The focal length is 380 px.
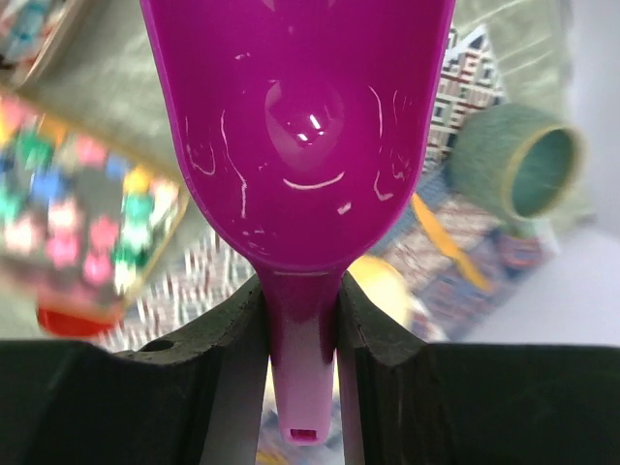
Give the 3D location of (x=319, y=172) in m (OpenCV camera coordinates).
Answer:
(0.000, -0.013, 0.089)

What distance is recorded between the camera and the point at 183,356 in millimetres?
67

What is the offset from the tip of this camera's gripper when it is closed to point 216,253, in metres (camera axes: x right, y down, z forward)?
(-0.087, 0.002, 0.199)

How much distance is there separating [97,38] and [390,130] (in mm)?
250

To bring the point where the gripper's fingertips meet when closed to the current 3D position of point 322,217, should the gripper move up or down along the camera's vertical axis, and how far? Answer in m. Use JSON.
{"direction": "up", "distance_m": 0.022}

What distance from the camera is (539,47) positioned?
381mm

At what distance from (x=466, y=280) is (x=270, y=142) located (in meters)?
0.470

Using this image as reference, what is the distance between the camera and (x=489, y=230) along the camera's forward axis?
47.3cm

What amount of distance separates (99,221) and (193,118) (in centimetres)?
24.6

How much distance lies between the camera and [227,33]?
7.6cm

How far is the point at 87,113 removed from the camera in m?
0.263

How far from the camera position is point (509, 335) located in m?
0.533

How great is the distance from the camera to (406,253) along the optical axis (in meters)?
0.437

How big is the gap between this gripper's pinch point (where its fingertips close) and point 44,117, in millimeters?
218

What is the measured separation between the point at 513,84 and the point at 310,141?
1.275 ft

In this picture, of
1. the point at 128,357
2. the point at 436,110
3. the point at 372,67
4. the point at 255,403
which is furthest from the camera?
the point at 436,110

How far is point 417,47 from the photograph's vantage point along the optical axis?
7.7cm

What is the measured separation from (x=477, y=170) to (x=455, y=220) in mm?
103

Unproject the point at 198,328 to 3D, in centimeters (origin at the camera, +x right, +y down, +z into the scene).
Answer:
(-2.8, 2.3, 8.8)

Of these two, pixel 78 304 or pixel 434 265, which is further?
pixel 434 265

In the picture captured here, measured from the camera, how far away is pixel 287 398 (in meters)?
0.141

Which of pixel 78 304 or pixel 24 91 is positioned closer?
pixel 24 91

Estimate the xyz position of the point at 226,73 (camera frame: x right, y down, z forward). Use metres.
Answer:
(-0.019, -0.033, 0.080)

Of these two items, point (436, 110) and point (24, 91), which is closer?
point (24, 91)

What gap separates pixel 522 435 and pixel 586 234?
0.653m

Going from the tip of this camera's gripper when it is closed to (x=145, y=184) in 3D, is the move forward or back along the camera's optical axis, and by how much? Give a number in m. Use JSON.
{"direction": "forward", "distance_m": 0.138}

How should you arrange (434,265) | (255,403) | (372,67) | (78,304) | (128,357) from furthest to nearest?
1. (434,265)
2. (78,304)
3. (255,403)
4. (372,67)
5. (128,357)
